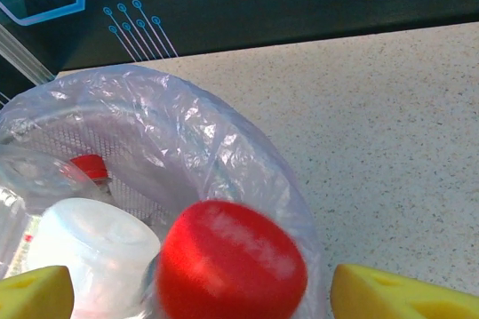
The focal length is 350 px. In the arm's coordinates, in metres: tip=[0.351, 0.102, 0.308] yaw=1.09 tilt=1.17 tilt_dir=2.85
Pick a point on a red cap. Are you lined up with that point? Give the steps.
Red cap: at (91, 163)
Spot straight below the gripper: below the image
Offset right in the image ≈ -0.097 m
Offset up in the image ≈ 0.102 m
Image right, in the arm's axes = (cos(yaw), sin(yaw)) = (cos(1.09), sin(1.09)) = (0.462, 0.887)
Image up, in the arm's axes = (-sin(yaw), cos(yaw)) = (-0.887, 0.462)
Move = offset right * image right + offset up * image up = -0.097 * (0.462, 0.887) + 0.102 * (-0.887, 0.462) = (-0.135, -0.039) m
New position = tip + move = (0.351, 0.102) + (-0.135, -0.039) = (0.216, 0.063) m
Distance to move = sqrt((-0.135)^2 + (-0.039)^2) = 0.141 m
Lined up (within 0.02 m)? 0.141 >= 0.02, so no
